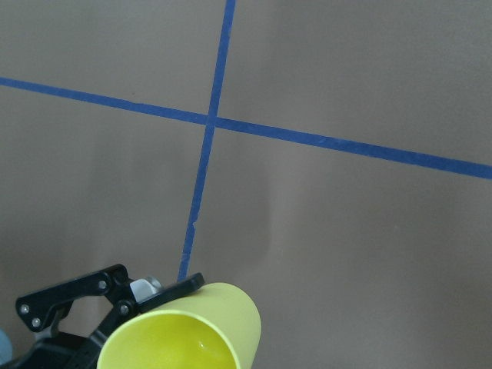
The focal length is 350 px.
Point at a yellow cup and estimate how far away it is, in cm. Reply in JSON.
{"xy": [217, 317], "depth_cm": 17.8}
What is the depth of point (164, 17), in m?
0.359
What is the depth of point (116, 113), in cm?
38.7
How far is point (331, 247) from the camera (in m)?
0.305
